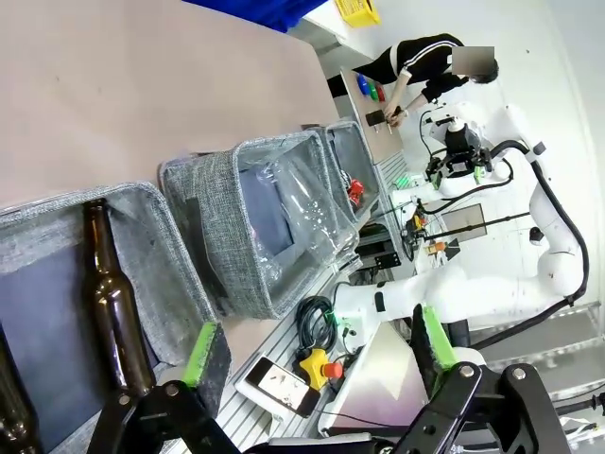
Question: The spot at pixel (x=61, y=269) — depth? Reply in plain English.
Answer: 0.27 metres or so.

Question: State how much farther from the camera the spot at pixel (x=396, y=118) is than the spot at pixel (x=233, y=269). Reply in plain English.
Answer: Approximately 1.66 metres.

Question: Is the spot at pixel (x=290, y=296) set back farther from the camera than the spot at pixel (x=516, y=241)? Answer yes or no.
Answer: no

